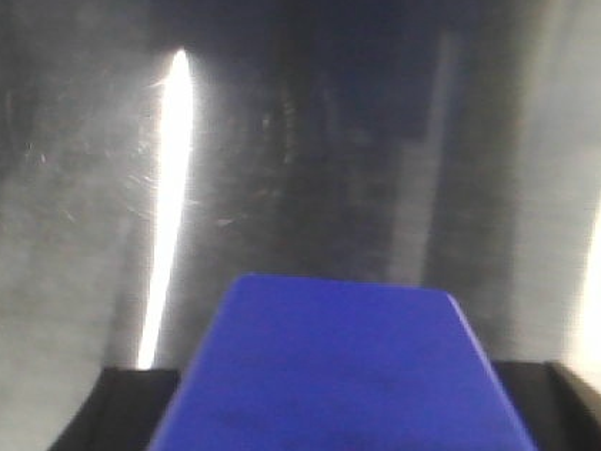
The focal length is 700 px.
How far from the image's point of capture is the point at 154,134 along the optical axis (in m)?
0.267

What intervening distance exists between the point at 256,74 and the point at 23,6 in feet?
0.312

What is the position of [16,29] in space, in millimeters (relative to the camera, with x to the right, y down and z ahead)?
(-109, -76, 278)

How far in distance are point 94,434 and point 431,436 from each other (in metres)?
0.045

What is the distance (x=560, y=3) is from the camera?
260 millimetres

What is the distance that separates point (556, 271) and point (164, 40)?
0.552ft

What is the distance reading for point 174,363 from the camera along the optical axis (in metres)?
0.255

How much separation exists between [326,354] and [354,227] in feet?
0.542

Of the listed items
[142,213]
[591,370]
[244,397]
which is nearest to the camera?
[244,397]

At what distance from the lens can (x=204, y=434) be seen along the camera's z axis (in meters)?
0.073

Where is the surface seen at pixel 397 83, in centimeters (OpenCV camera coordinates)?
(3.6, -5.3, 26.2)

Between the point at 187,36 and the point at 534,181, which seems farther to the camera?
the point at 187,36

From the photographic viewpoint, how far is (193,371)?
0.087 metres

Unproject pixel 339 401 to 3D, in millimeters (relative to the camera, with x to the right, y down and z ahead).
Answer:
(4, 20, 80)

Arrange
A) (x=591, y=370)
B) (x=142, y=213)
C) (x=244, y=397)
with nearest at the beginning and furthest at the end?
(x=244, y=397)
(x=591, y=370)
(x=142, y=213)

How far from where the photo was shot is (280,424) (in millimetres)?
75

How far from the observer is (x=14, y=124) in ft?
0.893

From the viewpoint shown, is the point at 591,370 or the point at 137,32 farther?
the point at 137,32

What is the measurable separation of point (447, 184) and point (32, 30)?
0.169m

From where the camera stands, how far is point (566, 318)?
24.4cm

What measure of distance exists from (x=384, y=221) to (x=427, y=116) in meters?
0.043

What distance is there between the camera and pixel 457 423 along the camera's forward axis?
77 millimetres

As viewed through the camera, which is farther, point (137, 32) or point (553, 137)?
point (137, 32)
